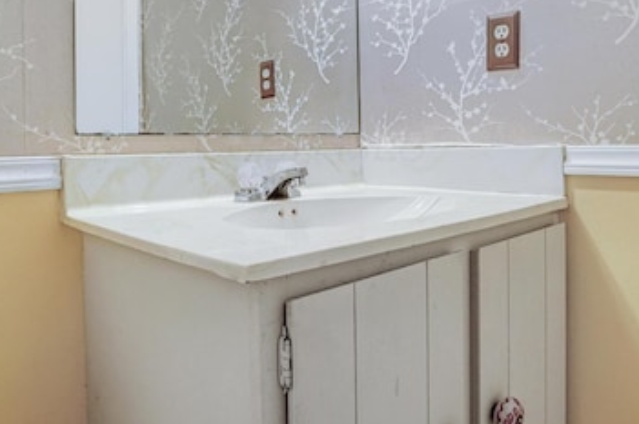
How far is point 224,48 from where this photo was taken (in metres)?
1.19

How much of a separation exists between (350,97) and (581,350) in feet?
2.60

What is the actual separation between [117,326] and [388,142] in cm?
80

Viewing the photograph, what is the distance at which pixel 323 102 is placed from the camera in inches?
54.4

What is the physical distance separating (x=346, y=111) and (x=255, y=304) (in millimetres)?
930

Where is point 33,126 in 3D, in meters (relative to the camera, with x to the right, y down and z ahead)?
(-0.49, -0.15, 0.89)

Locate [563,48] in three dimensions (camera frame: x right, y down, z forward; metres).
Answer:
(0.49, -0.34, 1.05)

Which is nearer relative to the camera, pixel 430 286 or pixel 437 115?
pixel 430 286

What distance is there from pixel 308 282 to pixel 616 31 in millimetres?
803

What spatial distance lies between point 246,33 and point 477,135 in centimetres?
60

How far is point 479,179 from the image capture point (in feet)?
3.91

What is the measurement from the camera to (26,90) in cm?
88

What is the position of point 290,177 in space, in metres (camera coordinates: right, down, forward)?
(-0.06, -0.08, 1.11)

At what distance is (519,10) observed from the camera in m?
1.09

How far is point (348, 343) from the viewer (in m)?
0.65

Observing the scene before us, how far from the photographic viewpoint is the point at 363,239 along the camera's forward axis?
0.65m

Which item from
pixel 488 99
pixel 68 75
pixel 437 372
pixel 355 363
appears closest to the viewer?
pixel 355 363

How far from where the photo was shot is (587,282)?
3.59 feet

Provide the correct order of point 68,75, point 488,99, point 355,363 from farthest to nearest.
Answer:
point 488,99 > point 68,75 > point 355,363

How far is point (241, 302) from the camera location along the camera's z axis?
1.95 feet

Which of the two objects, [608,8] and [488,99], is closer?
[608,8]

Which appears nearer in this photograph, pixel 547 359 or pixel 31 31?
pixel 31 31

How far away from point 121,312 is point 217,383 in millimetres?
288
